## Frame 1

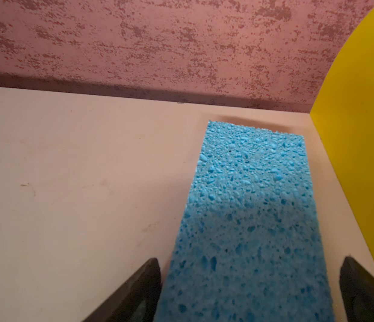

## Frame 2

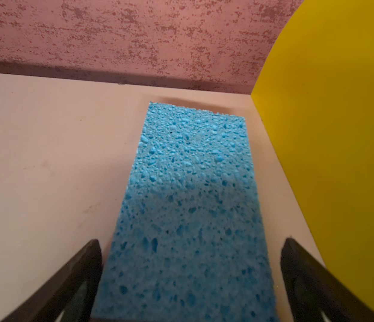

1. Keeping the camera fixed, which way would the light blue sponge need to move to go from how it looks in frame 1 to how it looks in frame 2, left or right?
left
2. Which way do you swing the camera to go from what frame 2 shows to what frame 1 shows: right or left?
left
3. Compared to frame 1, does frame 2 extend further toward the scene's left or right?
right
